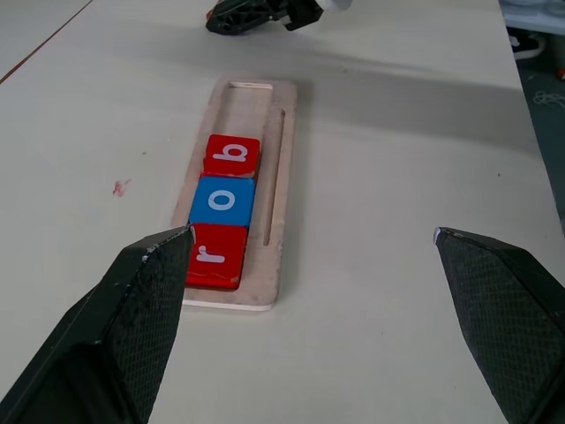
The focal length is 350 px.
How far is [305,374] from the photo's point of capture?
0.485 feet

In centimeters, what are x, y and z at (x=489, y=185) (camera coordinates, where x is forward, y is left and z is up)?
(20.9, -12.5, 1.6)

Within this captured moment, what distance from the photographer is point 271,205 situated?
19.0 centimetres

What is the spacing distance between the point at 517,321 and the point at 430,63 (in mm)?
259

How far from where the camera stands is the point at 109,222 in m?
0.182

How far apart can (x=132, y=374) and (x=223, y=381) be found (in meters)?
0.088

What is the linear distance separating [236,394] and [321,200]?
105 millimetres

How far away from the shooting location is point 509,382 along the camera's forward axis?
0.231 ft

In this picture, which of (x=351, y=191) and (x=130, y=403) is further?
(x=351, y=191)

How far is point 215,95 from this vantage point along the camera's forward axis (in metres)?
0.233

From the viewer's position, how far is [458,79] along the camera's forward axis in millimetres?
265

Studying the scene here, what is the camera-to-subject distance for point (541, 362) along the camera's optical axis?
63mm

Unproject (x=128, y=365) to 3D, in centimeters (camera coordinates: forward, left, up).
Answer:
(6.2, 2.8, -2.8)

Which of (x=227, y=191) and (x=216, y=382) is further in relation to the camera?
(x=227, y=191)

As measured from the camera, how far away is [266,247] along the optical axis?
17.4 centimetres

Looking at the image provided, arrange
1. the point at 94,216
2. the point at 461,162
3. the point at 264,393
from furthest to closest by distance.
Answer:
the point at 461,162, the point at 94,216, the point at 264,393

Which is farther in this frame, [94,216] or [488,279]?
[94,216]

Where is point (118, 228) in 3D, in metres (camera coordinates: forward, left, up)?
(0.180, 0.084, -0.009)

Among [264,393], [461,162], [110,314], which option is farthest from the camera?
[461,162]

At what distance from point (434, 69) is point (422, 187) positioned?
12.2cm

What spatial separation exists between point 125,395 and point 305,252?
12.3cm

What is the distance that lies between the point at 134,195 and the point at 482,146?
0.715 ft

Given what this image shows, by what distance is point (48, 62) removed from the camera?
0.256 m
